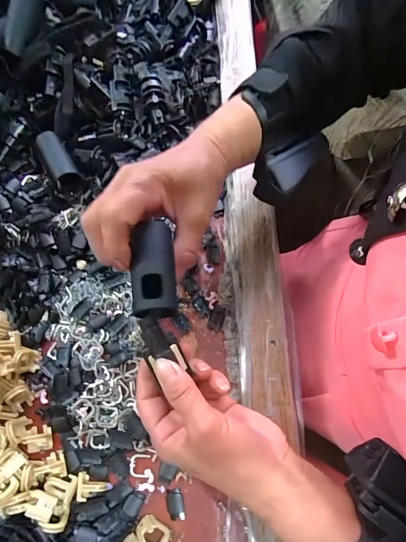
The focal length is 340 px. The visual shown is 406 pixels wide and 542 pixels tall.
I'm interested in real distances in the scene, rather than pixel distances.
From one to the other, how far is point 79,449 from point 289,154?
301 mm

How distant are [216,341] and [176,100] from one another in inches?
10.54

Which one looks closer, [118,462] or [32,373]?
[118,462]

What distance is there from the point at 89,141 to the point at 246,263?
222 mm

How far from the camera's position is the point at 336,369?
288mm

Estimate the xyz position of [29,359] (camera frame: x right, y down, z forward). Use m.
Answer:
(-0.166, 0.086, 0.299)

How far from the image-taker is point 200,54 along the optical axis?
46.0cm

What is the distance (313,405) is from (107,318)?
214 mm

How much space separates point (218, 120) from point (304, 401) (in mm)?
255

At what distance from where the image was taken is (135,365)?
0.997 feet

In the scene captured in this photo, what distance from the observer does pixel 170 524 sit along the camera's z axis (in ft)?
0.791

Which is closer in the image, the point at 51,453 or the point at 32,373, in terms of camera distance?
the point at 51,453

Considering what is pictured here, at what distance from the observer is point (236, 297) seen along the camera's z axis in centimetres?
32.8

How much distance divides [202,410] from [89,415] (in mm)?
143

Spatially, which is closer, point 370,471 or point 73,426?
point 370,471

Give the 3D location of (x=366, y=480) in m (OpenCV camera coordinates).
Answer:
(0.100, 0.130, 0.193)

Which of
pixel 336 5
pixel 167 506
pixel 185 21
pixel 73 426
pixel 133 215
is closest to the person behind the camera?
pixel 133 215

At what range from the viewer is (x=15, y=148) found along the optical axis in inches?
15.56

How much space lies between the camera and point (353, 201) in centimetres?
49.0

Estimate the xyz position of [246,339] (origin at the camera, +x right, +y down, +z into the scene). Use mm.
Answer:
(39, 66, 304)

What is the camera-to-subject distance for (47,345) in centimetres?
31.1

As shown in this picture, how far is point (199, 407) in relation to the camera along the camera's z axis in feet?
0.619

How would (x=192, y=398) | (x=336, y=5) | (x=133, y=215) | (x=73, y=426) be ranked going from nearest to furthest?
1. (x=192, y=398)
2. (x=133, y=215)
3. (x=73, y=426)
4. (x=336, y=5)
